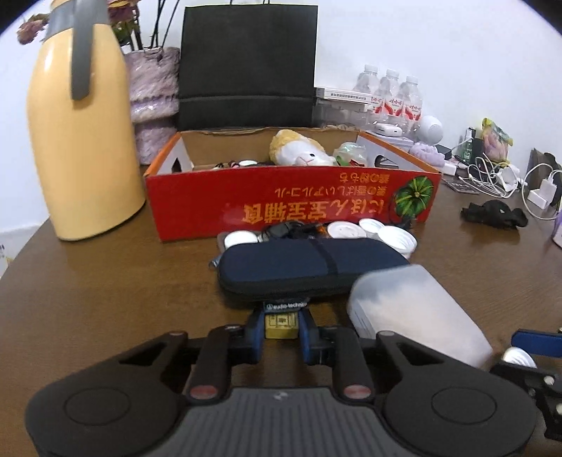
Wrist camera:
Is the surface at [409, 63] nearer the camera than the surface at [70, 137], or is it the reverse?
the surface at [70, 137]
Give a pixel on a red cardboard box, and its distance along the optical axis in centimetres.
[292, 202], 24.6cm
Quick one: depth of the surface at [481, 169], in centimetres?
60.8cm
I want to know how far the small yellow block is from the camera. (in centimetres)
15.9cm
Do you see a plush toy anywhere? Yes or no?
yes
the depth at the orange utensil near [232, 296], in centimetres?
I don't see an orange utensil.
